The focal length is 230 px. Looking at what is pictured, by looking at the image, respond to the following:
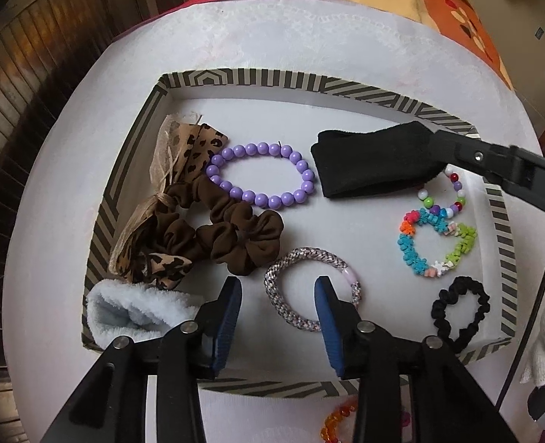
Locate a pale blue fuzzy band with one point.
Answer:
(126, 309)

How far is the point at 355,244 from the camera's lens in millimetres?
159

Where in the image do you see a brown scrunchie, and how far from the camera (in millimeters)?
[237, 237], 139 millimeters

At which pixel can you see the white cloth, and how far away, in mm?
(279,36), 199 mm

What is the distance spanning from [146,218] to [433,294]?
212 mm

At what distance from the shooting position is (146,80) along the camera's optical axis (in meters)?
0.205

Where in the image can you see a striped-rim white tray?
(241,79)

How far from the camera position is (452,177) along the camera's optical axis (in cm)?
18.0

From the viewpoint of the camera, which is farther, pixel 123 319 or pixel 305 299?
pixel 305 299

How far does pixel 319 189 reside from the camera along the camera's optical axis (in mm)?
171

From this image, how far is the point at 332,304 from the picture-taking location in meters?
0.094

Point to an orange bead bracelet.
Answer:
(334,427)

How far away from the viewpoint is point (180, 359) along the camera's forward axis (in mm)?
61

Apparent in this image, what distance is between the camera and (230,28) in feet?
0.658

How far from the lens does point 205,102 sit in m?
0.195

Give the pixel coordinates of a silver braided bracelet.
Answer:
(305, 254)

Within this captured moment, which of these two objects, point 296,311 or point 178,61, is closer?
point 296,311

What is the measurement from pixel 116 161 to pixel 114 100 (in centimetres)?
13.9

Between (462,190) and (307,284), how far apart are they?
18.0 cm

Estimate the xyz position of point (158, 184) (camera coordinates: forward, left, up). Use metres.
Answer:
(0.139, 0.075, 0.024)

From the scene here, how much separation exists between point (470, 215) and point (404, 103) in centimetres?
12.9

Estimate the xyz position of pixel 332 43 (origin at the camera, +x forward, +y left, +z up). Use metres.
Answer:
(0.198, -0.065, 0.198)

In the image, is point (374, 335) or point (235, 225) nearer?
point (374, 335)
